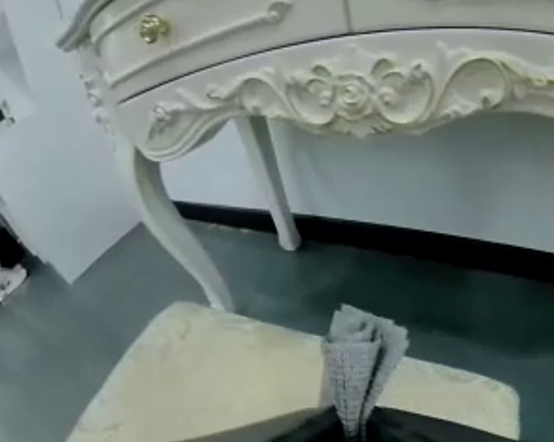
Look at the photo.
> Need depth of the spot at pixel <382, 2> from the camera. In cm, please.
19.0 cm
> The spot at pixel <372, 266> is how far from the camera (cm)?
84.2 cm
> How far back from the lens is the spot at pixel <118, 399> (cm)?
22.1 cm
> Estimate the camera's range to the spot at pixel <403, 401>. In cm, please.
14.3 cm
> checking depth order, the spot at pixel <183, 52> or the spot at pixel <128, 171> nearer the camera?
The spot at pixel <183, 52>
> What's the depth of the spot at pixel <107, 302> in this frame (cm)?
118.3 cm
